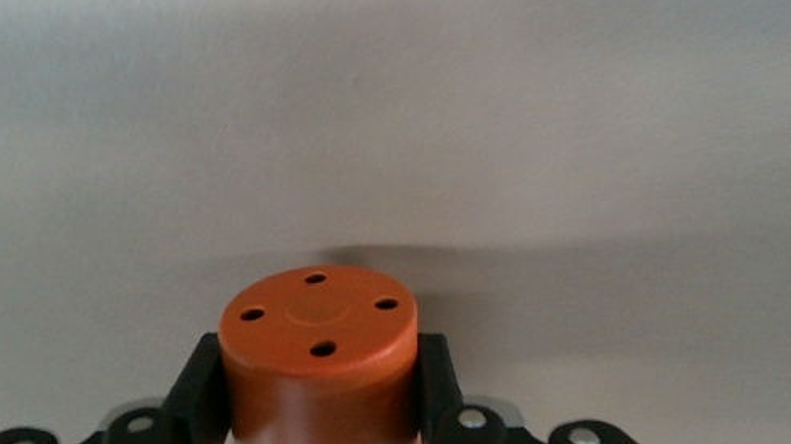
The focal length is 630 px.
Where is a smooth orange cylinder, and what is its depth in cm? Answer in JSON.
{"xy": [321, 382], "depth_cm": 11.9}
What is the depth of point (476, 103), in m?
0.157
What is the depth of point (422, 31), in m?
0.153
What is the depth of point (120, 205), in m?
0.176
